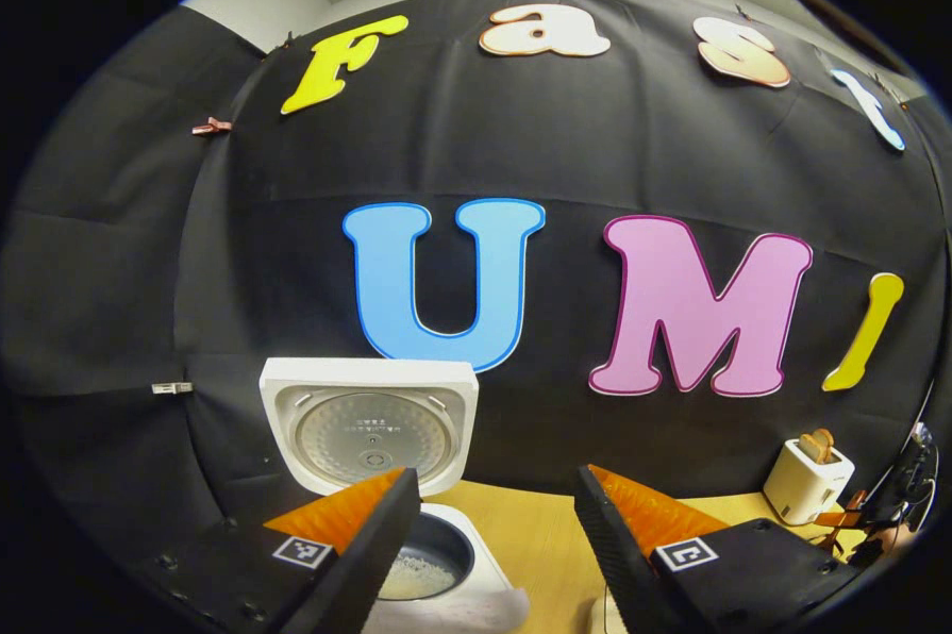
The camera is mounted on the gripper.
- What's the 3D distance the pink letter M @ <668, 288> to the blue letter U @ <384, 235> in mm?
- 453 mm.
